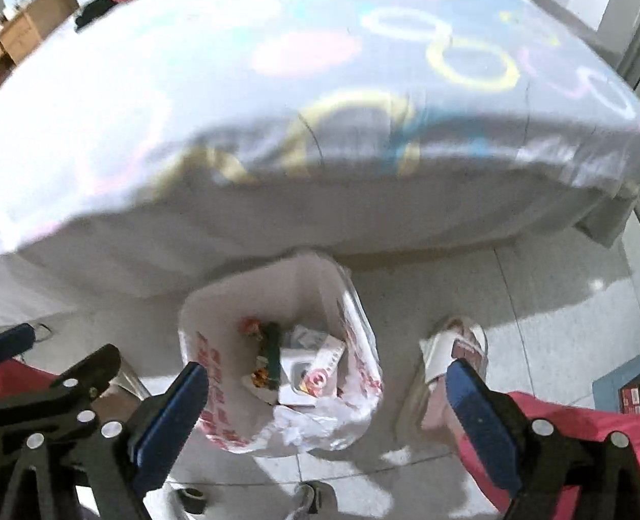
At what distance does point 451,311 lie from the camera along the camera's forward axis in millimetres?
586

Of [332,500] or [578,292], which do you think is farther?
[578,292]

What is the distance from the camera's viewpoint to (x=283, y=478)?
47.4 centimetres

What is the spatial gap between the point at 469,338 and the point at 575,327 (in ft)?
1.093

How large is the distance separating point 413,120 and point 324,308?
1.141 feet

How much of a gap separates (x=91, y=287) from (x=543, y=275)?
2.873ft

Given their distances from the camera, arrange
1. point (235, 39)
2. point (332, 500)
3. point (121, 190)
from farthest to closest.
point (332, 500) → point (235, 39) → point (121, 190)

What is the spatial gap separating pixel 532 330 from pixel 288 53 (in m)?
0.672

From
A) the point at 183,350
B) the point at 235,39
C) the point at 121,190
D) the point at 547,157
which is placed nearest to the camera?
the point at 121,190

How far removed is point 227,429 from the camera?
352 mm

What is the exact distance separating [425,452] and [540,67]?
626 mm

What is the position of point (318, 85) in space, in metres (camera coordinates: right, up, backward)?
(-0.002, 0.134, -0.214)

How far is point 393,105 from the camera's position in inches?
8.06

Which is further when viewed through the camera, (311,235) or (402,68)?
(311,235)

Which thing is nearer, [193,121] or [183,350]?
[193,121]

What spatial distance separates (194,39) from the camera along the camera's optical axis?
29.8cm

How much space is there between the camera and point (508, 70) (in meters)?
0.227

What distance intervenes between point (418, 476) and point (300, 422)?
1.064ft

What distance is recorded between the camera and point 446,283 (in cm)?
61.1

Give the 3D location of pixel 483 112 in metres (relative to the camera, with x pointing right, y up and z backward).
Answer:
(0.128, 0.120, -0.205)

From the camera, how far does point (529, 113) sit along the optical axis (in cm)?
20.5

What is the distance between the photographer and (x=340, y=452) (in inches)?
19.29

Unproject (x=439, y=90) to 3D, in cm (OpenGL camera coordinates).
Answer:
(9.2, 13.5, -20.8)
